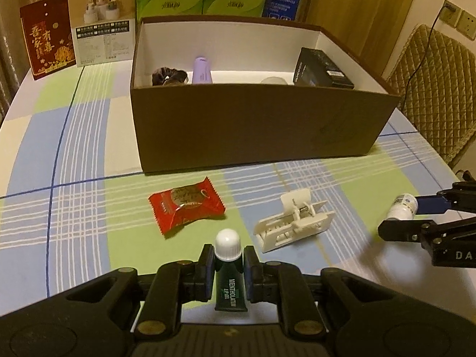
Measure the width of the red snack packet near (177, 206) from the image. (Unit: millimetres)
about 37 mm
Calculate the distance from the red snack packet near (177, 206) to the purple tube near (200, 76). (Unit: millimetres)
about 256 mm
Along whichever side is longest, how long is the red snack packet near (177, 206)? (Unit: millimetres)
about 70 mm
